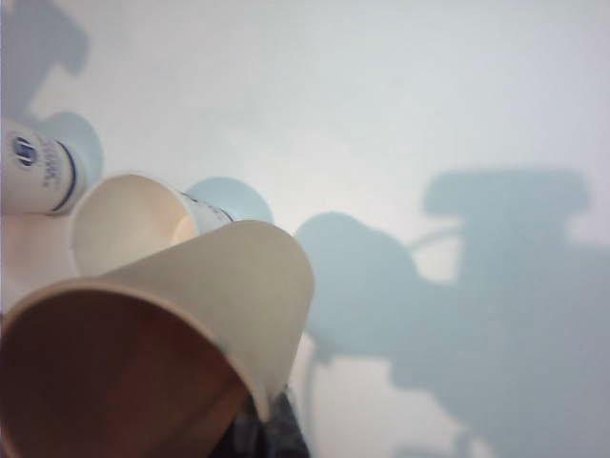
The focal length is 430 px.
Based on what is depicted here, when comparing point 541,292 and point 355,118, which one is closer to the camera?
point 541,292

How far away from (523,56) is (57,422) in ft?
0.912

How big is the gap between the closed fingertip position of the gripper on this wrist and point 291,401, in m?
0.207

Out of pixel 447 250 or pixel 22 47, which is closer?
pixel 447 250

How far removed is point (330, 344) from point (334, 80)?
0.555 feet

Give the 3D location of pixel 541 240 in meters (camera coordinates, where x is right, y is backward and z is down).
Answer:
(0.132, -0.249, 0.008)

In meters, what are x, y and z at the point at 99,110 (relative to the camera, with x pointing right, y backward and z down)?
(-0.155, -0.321, -0.086)

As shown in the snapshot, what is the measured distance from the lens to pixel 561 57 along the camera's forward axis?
0.247m

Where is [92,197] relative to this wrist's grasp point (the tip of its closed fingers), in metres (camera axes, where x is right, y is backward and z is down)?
(-0.101, -0.125, -0.053)

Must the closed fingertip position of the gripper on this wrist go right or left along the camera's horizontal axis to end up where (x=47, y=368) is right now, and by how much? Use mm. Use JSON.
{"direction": "left", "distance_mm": 61}

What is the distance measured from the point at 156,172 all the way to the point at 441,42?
8.14 inches

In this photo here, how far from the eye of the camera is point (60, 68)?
33.0 centimetres

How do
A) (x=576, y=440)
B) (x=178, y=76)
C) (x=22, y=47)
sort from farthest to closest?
1. (x=22, y=47)
2. (x=178, y=76)
3. (x=576, y=440)

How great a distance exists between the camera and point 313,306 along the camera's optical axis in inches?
10.99

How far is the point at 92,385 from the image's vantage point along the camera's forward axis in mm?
126

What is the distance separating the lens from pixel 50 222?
0.330 metres

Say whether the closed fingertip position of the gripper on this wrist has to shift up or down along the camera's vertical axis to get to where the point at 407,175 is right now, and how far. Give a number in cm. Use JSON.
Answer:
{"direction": "up", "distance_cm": 7.0}

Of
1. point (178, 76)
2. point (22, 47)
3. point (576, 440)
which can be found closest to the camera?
point (576, 440)

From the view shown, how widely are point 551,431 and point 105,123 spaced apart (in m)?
0.353

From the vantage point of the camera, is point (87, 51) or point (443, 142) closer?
point (443, 142)

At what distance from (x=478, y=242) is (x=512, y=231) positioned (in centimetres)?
1.9

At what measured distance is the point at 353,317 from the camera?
10.77 inches

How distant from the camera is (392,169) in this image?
0.269m

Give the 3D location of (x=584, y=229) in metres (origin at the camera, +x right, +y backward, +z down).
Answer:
(0.153, -0.244, 0.001)

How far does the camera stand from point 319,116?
0.921 ft

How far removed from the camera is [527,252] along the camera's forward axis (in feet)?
0.822

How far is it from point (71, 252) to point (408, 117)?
0.204 meters
